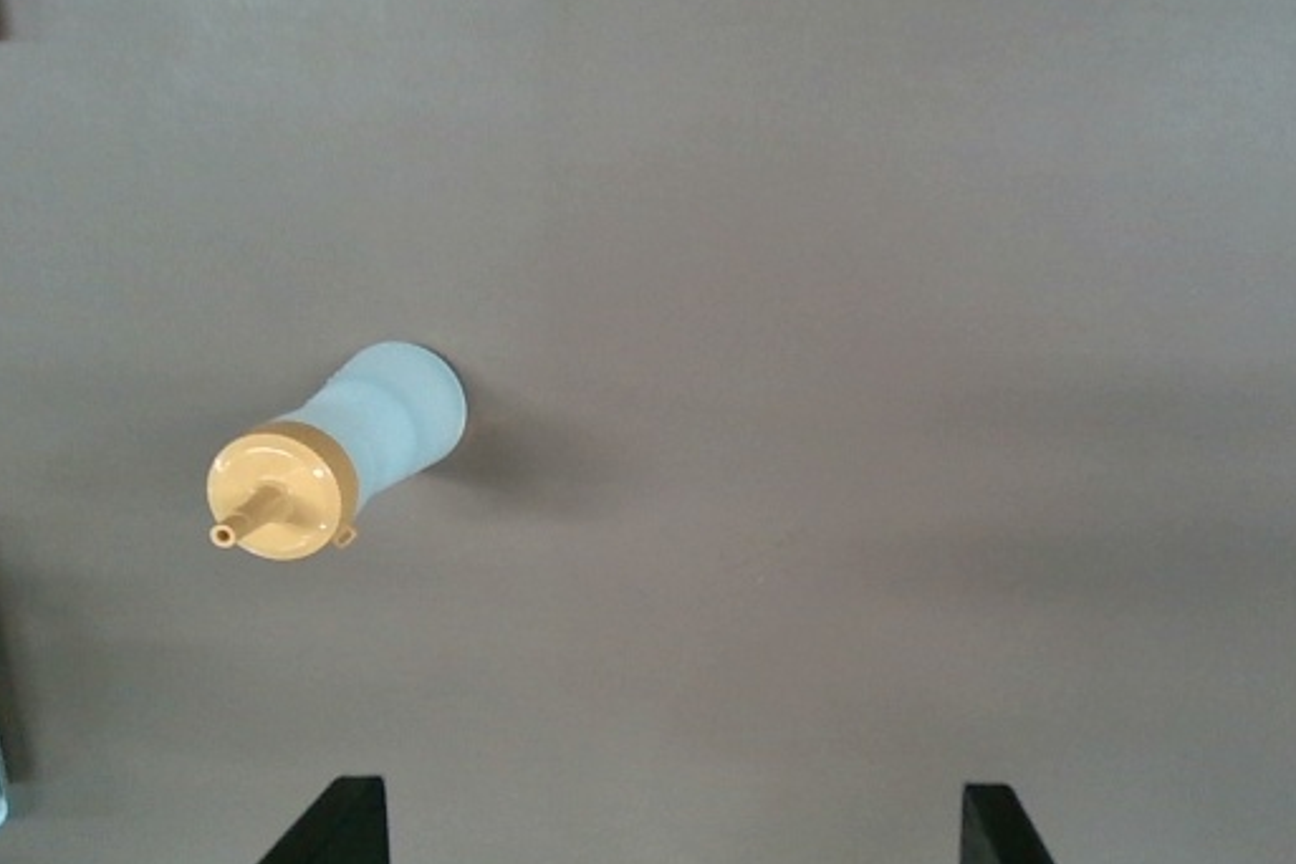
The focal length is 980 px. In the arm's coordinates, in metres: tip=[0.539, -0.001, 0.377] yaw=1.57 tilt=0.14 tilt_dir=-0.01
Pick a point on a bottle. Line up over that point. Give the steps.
Bottle: at (289, 488)
Spot straight below the gripper: (718, 382)
Gap right in the image ≈ -0.166 m
Gap up in the image ≈ -0.010 m
Image right, in the arm's axes = (cos(yaw), sin(yaw)) = (cos(1.57), sin(1.57)) = (0.001, 1.000)
Image up, in the arm's axes = (-sin(yaw), cos(yaw)) = (-1.000, 0.001)
Move = gap right × image right + gap up × image up = -0.166 × (0.001, 1.000) + (-0.010) × (-1.000, 0.001) = (0.010, -0.166) m
Goal = tip + move = (0.539, -0.001) + (0.010, -0.166) = (0.549, -0.167) m
Distance to move = √(0.010² + (-0.166)²) = 0.166 m
Lined up before the move (within 0.02 m)? 0.166 ≥ 0.02, so no
